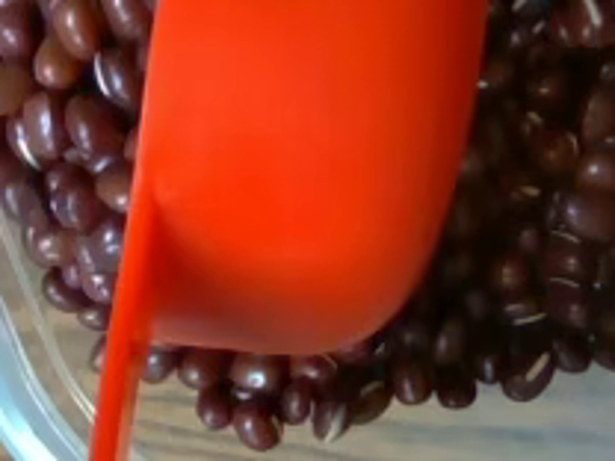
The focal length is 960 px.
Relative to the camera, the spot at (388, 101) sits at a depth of 9.3 centimetres.
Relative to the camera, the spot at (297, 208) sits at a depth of 9.2 centimetres.
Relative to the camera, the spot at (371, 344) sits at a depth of 13.3 centimetres.
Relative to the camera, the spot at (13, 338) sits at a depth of 12.7 centimetres.
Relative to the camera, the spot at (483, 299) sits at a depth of 13.2 centimetres.
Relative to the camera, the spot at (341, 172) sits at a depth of 9.2 centimetres.
